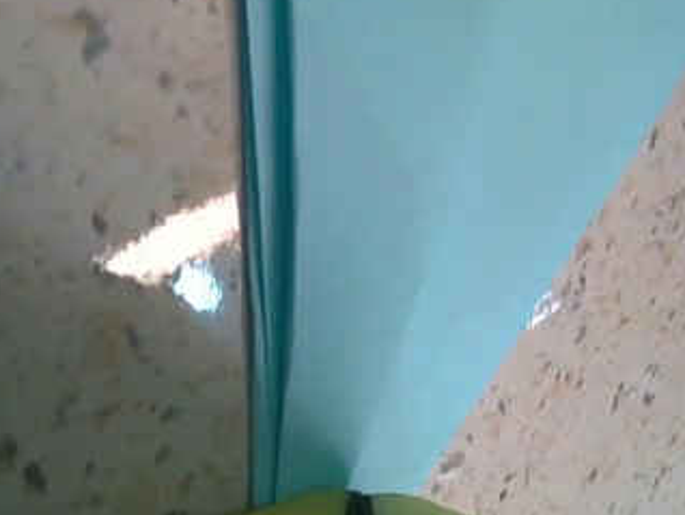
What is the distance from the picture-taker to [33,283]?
0.063 m

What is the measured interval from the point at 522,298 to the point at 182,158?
0.182ft

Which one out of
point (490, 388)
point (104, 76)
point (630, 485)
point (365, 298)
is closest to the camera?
point (104, 76)

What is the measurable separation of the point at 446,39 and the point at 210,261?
0.110 feet

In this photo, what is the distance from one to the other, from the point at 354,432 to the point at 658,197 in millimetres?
62

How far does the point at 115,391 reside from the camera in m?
0.070

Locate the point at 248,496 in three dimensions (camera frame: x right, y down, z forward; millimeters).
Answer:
(-9, 24, 85)

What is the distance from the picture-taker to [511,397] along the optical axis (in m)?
0.113

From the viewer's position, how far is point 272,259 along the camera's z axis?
77 millimetres

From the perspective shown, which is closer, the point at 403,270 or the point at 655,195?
the point at 403,270

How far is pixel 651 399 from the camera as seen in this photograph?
0.144 meters

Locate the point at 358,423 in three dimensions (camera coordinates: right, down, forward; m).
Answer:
(0.002, 0.018, 0.093)

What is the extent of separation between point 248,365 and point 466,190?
3.2cm

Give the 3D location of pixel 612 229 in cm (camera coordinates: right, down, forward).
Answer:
(3.8, -0.4, 11.8)

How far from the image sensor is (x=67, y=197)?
6.2 cm

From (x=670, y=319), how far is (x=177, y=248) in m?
0.098

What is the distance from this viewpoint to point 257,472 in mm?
85

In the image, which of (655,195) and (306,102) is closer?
(306,102)

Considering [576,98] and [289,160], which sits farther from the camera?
[576,98]

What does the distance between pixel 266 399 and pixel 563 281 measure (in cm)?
4.9

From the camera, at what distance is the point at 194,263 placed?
7.2 centimetres

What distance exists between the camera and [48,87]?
0.193 feet

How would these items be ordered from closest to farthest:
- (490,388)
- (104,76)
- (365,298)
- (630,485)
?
1. (104,76)
2. (365,298)
3. (490,388)
4. (630,485)
